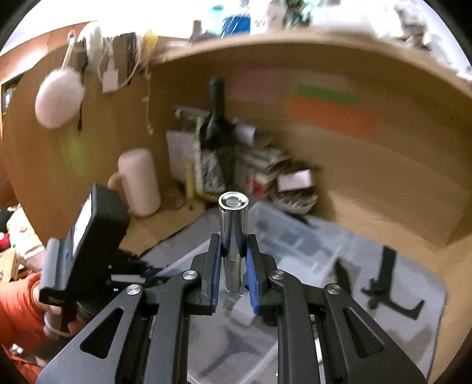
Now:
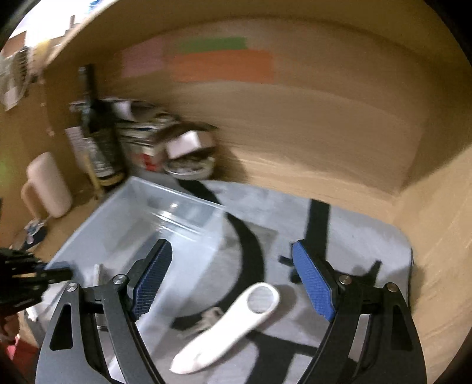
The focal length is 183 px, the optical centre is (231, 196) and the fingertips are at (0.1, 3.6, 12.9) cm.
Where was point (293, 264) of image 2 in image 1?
[370, 295]
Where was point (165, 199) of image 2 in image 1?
[280, 226]
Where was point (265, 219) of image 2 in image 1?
[352, 257]
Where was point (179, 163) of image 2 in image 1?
[287, 196]
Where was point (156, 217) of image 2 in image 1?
[266, 241]
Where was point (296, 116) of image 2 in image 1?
[384, 173]
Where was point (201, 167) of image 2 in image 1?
[306, 204]
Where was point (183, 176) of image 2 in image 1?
[291, 209]
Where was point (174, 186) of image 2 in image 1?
[291, 218]
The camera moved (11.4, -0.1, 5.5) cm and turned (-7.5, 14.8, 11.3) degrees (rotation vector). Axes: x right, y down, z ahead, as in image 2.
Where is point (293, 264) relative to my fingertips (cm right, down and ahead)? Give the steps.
Match in image 1: (370, 295)
Lens distortion: too large to triangulate
Depth ~ 23.3 cm
Right of the camera ~ 8.6 cm
Down from the camera ~ 9.5 cm
From the fingertips = (right, down, depth) - fingertips = (8.6, 9.5, 23.3) - (0.1, 3.6, 12.9) = (8.5, 5.9, 10.4) cm
Between the fingers? no
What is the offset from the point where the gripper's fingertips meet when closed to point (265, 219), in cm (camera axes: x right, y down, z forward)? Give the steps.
Match in image 1: (352, 257)
Lens distortion: too large to triangulate
Depth ~ 29.6 cm
Right of the camera = (x - centre x) * depth / focal length = (265 - 231) * 29.6 / 183 = 5.5 cm
Down from the camera = (y - centre y) * depth / focal length = (219 - 196) * 29.6 / 183 = 3.7 cm
From the fingertips = (right, down, depth) - fingertips = (5.5, 3.7, 29.6) - (0.1, 3.6, 12.9) = (5.4, 0.1, 16.7) cm
Between the fingers? no
